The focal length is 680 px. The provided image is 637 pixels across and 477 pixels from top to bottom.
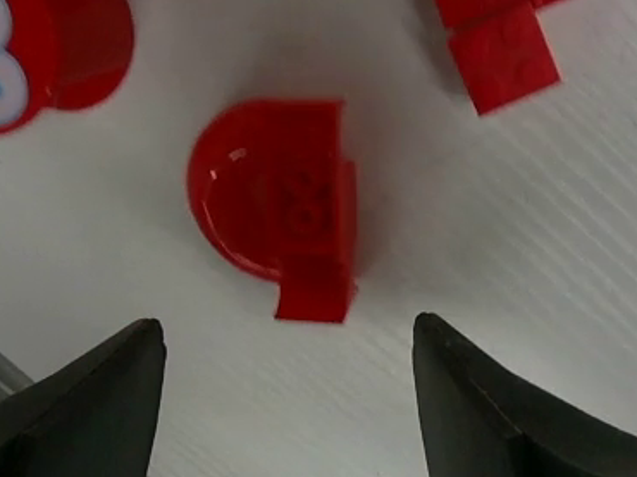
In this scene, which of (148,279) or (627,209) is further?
(148,279)

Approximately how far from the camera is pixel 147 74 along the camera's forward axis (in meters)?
0.159

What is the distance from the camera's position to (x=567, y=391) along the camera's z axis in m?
0.163

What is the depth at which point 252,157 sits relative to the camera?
0.482ft

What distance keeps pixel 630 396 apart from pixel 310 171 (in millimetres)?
93

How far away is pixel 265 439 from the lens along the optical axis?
189 millimetres

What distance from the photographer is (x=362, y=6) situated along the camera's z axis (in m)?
0.143

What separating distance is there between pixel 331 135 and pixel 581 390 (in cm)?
8.7

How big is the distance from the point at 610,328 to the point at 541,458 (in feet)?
0.305

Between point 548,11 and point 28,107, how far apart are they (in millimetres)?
105

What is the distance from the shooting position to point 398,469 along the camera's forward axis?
0.598 feet

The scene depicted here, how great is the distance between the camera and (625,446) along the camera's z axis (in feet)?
0.255

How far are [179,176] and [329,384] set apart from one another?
0.066 metres

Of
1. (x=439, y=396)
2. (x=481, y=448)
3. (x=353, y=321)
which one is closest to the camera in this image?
(x=481, y=448)

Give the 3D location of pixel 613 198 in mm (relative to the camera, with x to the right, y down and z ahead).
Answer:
(63, -8, 145)

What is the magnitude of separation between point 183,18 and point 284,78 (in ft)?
0.088

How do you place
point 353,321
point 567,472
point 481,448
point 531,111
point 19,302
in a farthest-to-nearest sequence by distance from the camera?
1. point 19,302
2. point 353,321
3. point 531,111
4. point 481,448
5. point 567,472

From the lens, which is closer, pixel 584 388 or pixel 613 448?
pixel 613 448

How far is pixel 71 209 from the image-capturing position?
177 mm

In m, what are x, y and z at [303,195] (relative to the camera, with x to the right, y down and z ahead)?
(-0.003, -0.009, 0.139)

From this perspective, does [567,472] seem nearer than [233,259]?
Yes

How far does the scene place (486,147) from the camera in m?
0.147

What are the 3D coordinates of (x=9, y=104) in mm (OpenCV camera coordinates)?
(-61, -27, 134)
